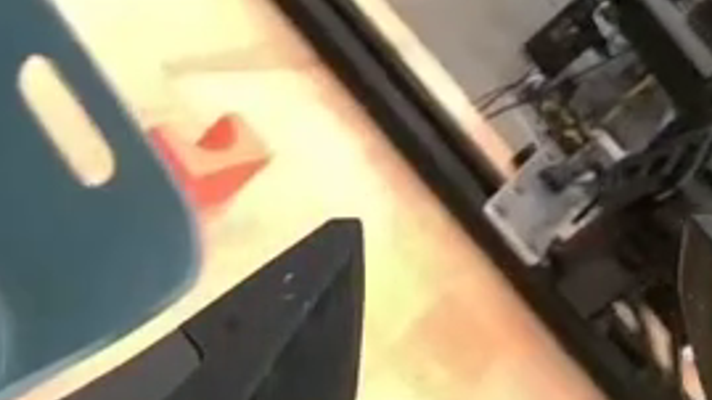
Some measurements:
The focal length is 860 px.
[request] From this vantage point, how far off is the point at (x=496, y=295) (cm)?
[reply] 53 centimeters
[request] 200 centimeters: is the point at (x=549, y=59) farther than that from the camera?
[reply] yes
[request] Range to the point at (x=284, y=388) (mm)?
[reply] 75 millimeters
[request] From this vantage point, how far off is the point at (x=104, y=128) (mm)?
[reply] 264 millimeters
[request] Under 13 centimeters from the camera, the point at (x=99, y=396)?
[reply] yes
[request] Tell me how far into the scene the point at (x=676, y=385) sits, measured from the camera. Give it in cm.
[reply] 56 centimeters
